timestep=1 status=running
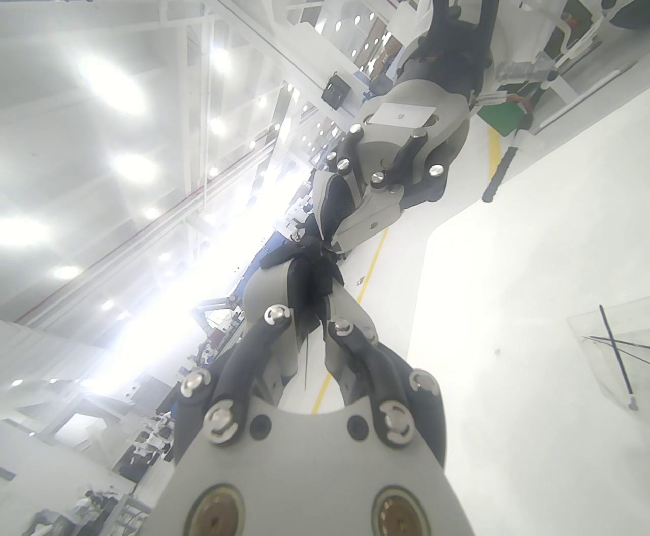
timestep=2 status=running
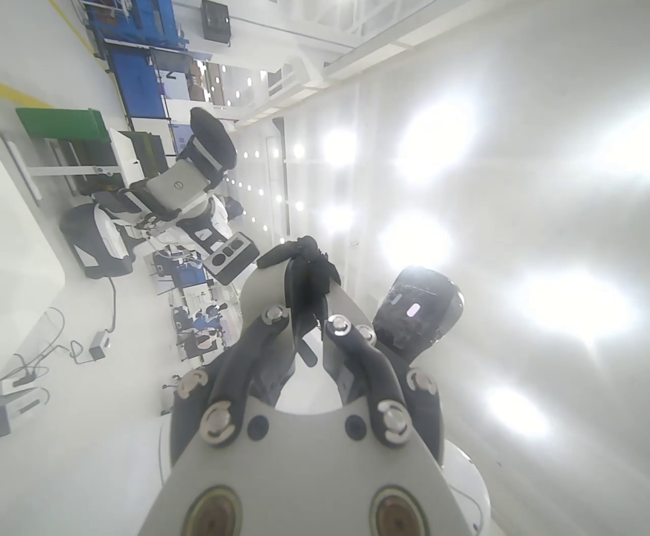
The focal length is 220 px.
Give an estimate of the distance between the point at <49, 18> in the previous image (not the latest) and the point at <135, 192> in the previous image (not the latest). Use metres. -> 4.55 meters.
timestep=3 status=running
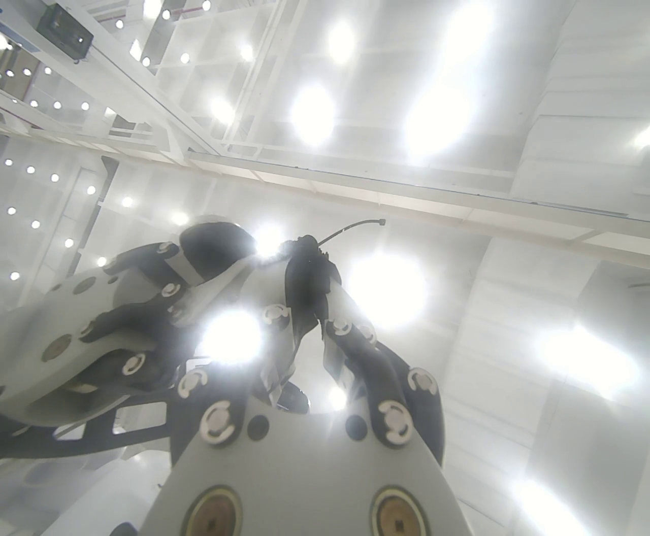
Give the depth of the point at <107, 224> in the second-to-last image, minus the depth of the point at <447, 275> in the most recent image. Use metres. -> -3.60 meters.
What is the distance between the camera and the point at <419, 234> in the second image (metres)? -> 6.44 meters.
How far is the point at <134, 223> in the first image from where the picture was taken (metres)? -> 9.20 meters.
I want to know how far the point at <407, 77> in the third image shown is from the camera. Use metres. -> 6.48 meters.
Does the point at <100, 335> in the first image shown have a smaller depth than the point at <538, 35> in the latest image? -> No.
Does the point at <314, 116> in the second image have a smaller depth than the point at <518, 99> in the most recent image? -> No.
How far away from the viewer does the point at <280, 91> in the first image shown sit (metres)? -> 9.05 meters.
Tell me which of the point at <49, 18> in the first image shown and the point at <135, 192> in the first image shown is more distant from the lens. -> The point at <135, 192> in the first image shown.
